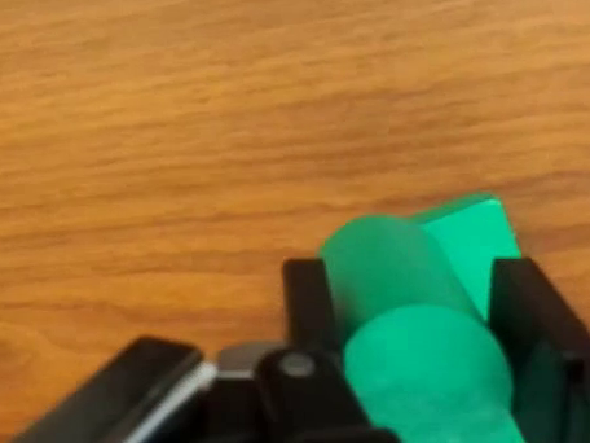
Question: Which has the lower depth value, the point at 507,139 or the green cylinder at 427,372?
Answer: the green cylinder at 427,372

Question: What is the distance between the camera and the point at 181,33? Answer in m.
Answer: 0.247 m

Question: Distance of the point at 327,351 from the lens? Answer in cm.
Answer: 13.1 cm

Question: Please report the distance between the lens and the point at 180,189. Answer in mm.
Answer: 251 mm

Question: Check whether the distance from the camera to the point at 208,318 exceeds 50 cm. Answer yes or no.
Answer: no

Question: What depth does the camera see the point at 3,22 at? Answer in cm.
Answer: 25.1 cm

